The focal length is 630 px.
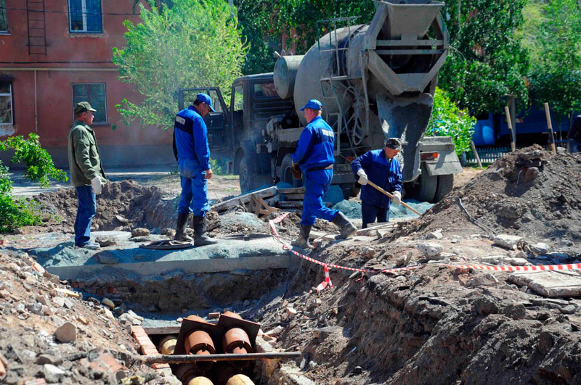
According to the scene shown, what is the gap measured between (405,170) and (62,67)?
16307 mm

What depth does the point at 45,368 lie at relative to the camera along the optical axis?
372cm

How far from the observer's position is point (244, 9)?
939 inches

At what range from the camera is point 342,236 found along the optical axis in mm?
7809

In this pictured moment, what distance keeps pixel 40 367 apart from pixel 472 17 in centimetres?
2062

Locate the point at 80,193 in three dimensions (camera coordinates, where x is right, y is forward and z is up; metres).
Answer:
(-2.54, 7.60, -0.01)

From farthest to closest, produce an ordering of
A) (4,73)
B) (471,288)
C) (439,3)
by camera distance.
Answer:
(4,73) > (439,3) > (471,288)

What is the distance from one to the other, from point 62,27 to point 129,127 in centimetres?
426

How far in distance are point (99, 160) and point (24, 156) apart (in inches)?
147

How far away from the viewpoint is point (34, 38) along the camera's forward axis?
73.8 feet

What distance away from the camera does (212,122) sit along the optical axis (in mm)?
14828

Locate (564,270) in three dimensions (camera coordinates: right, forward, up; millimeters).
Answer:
(2303, 5281, -653)

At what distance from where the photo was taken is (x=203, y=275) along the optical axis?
303 inches

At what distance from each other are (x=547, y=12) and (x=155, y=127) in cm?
1718

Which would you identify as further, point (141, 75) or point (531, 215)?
point (141, 75)

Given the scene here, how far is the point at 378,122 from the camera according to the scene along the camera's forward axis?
35.3 ft

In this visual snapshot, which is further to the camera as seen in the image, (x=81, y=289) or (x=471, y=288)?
(x=81, y=289)

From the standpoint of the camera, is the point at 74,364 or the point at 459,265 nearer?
the point at 74,364

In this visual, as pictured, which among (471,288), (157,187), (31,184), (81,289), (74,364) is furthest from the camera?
(31,184)

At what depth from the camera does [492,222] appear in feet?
24.9

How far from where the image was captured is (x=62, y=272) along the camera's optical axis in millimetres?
7211

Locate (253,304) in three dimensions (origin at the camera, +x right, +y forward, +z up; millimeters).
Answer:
(-452, 7754, -1379)

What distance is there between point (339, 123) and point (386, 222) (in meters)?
3.09
